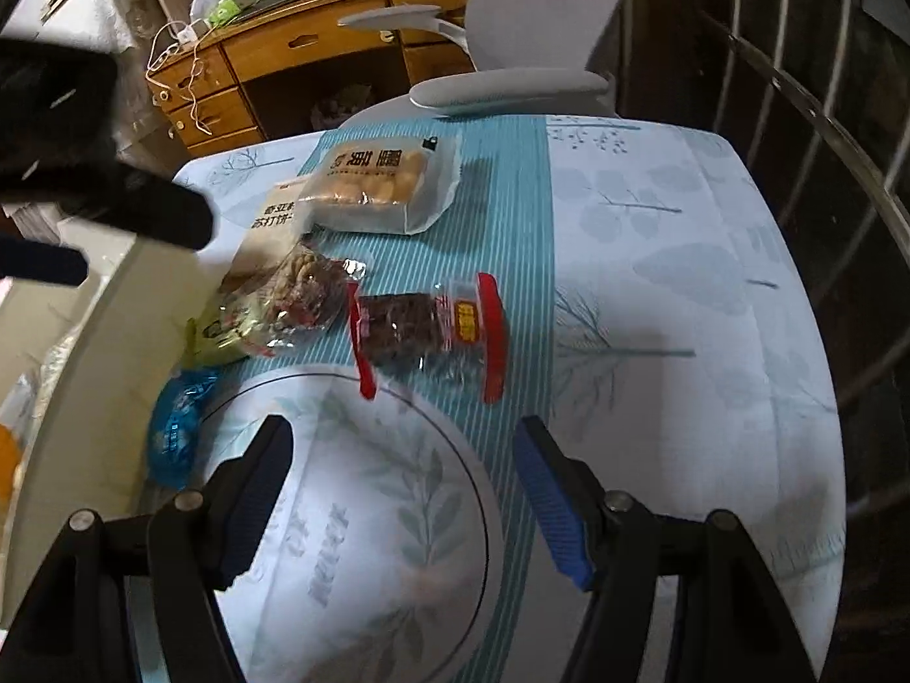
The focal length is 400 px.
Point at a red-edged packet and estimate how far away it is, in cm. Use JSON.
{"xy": [449, 333], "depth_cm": 20.7}
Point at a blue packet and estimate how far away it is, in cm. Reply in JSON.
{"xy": [175, 421], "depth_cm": 20.5}
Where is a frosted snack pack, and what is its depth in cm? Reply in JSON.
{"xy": [399, 184], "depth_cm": 25.2}
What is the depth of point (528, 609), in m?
0.135
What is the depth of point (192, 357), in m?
0.241
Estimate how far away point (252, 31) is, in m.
0.811
